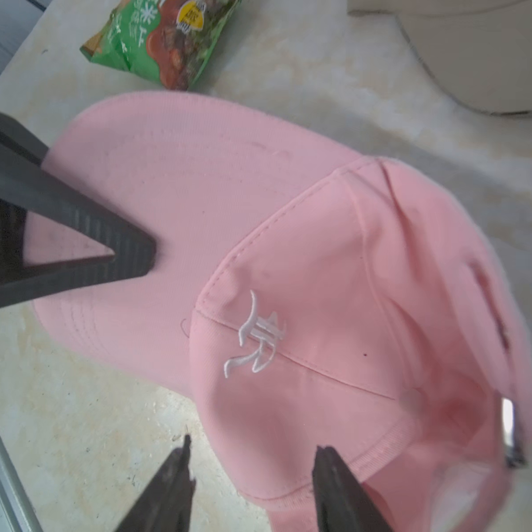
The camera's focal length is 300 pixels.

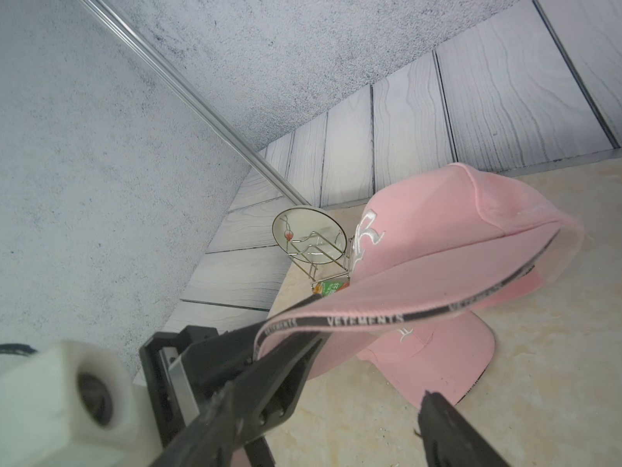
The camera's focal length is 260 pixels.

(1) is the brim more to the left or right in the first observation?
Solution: right
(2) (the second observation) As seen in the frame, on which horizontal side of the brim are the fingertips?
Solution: left
